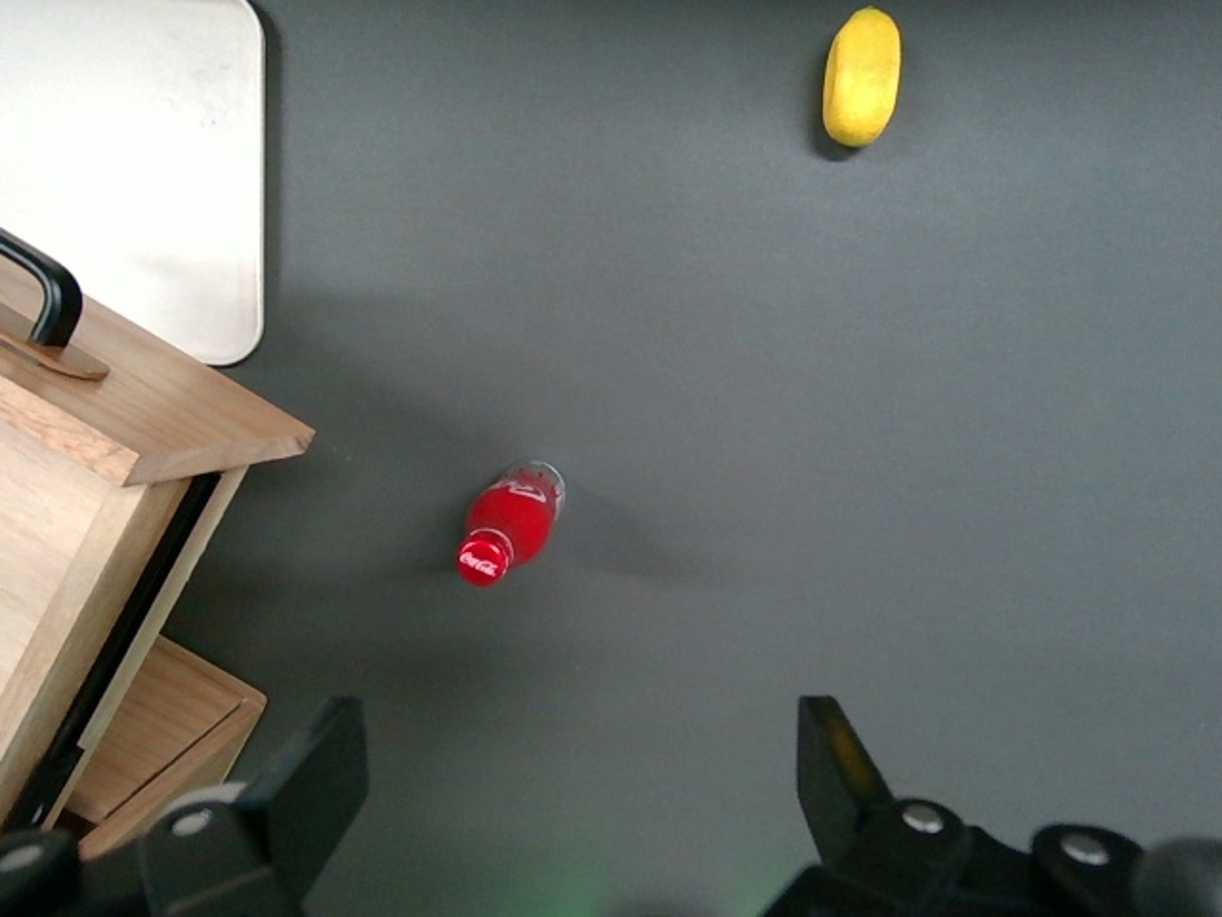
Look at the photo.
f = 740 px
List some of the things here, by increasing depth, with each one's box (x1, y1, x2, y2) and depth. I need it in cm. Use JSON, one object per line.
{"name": "wooden cabinet", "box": [0, 260, 313, 827], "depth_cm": 29.2}
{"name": "red coca-cola bottle", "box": [456, 460, 565, 586], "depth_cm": 45.0}
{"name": "white tray", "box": [0, 0, 263, 365], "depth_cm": 54.9}

